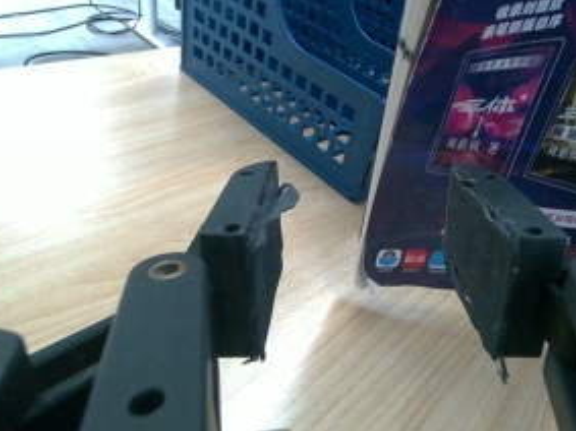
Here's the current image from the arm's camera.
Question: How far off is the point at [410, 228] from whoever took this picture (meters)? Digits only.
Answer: 0.226

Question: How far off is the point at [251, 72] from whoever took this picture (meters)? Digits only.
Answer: 0.395

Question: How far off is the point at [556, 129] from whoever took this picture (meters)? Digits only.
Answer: 0.190

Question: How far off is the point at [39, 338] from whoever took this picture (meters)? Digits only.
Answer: 0.228

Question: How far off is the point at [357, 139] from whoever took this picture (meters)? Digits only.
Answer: 0.321

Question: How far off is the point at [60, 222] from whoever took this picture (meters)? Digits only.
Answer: 0.286

